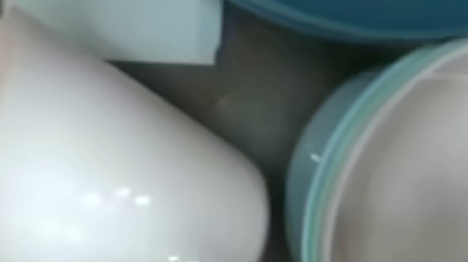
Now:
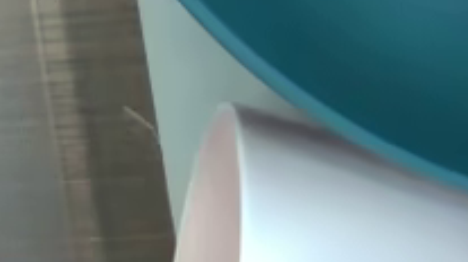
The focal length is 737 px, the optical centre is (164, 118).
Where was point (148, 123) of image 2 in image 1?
out of view
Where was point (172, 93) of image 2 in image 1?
out of view
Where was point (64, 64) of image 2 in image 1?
out of view
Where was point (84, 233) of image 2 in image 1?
out of view
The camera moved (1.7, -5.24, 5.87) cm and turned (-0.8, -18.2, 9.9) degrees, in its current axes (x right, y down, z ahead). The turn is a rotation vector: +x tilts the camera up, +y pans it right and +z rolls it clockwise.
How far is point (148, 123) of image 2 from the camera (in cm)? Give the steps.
Match in image 1: out of view, so can't triangulate
Depth by eye ≈ 17.7 cm
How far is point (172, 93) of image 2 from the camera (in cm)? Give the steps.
Match in image 1: out of view, so can't triangulate
Depth by eye ≈ 17.5 cm
